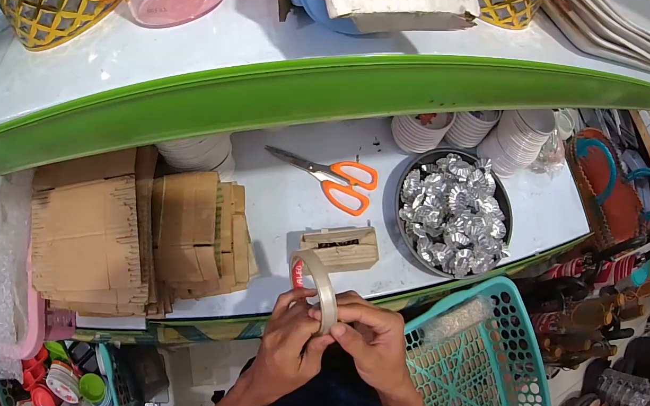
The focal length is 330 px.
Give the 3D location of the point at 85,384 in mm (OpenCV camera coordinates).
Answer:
(-581, 477, 554)

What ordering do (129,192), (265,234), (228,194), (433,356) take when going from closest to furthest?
(129,192) < (228,194) < (265,234) < (433,356)

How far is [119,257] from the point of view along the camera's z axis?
0.294 m

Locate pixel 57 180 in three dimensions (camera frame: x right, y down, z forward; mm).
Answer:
(-323, -21, 294)

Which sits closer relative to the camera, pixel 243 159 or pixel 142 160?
pixel 142 160

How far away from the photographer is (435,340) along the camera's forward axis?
592 mm

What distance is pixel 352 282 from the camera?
46.8 centimetres

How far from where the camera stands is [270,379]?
0.959 ft

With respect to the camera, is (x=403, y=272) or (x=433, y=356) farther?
(x=433, y=356)

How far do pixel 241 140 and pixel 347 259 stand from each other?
0.856 ft

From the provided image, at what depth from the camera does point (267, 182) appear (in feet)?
1.646

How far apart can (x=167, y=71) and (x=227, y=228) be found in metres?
0.285

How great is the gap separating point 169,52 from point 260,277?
36.3 cm

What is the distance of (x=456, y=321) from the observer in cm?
60.6

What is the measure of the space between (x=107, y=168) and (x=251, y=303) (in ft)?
0.861

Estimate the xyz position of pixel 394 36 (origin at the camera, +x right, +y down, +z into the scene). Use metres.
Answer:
(0.041, -0.093, 0.163)

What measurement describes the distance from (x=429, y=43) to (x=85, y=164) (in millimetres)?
377

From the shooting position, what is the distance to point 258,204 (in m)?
0.491

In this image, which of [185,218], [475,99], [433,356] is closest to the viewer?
[475,99]

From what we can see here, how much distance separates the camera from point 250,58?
145 millimetres

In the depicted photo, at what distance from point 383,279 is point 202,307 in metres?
0.267

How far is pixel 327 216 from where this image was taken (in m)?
0.499

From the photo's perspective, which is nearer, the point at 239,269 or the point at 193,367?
the point at 239,269
